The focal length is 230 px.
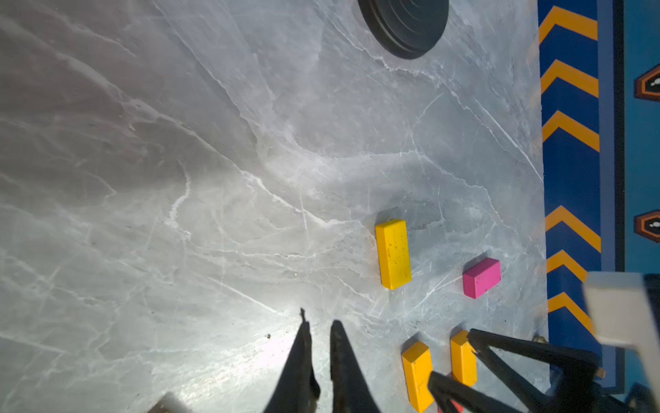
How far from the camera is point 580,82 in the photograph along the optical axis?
0.398m

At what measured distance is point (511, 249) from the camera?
14.20 inches

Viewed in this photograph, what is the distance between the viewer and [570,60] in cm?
40.3

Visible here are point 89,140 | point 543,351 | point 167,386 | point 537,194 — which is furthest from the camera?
point 537,194

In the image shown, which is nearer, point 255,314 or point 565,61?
point 255,314

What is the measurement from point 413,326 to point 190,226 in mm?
250

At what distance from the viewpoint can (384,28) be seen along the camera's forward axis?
0.214 metres

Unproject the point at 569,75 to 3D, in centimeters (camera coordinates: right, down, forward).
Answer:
(43.5, -21.1, 40.8)

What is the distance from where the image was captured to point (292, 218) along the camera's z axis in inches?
7.46

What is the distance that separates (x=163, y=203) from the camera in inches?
5.85

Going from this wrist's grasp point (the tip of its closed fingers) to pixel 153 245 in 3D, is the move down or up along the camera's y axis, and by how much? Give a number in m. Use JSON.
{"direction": "up", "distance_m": 0.025}

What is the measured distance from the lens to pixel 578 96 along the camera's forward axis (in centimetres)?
40.3

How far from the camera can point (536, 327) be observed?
1.362 ft

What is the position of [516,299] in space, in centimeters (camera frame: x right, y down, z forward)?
(31.6, 14.7, 37.7)

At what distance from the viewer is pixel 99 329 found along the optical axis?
0.136 m

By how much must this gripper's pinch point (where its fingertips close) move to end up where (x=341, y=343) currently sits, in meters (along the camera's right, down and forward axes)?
(0.006, -0.005, -0.015)

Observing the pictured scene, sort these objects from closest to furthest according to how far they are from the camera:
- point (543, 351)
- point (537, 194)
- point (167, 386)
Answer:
point (167, 386)
point (543, 351)
point (537, 194)

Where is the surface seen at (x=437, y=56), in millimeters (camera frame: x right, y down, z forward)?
(131, -157, 264)

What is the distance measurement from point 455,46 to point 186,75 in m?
0.296

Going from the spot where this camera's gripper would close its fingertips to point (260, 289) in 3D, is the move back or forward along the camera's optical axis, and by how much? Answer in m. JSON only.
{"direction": "forward", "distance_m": 0.084}

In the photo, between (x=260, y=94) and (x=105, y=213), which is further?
(x=260, y=94)

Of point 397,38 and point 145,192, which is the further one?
point 397,38

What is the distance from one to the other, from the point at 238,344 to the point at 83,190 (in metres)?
0.135

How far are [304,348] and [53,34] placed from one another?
7.65 inches

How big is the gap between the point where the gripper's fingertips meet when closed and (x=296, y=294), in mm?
103

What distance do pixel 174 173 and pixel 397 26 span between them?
0.224m

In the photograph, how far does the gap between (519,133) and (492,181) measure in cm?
10.2
